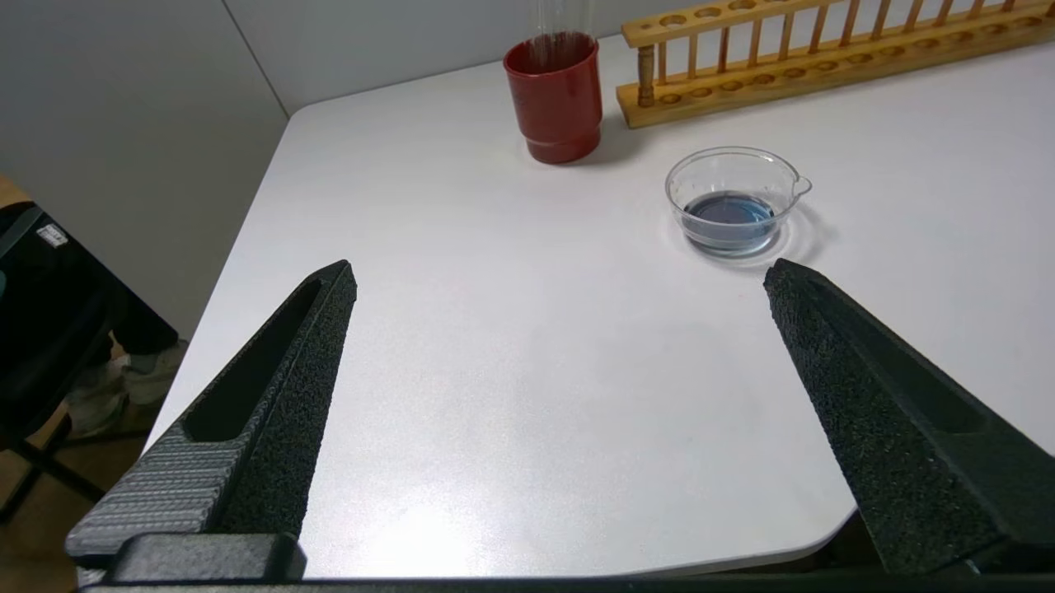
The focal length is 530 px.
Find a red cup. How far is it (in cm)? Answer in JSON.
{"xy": [555, 91], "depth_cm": 43.5}
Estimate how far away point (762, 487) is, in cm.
26.4
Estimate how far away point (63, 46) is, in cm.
62.3
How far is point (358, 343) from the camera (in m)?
0.384
